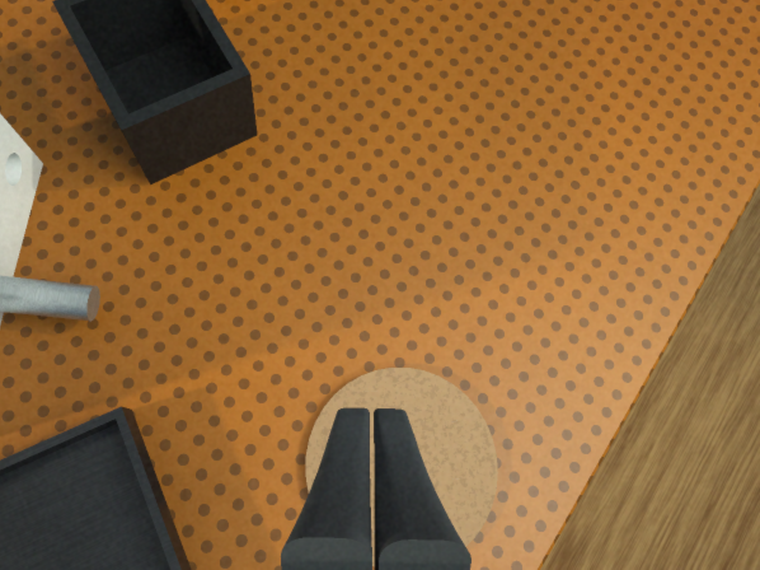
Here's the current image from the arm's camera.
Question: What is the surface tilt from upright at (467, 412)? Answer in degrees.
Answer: 90°

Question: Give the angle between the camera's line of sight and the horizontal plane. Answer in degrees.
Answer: 73°

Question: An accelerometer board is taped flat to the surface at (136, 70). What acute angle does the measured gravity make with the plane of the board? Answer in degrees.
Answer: 90°

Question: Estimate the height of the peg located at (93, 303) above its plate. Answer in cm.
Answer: 4 cm

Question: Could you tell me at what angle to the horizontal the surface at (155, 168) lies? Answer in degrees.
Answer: 90°

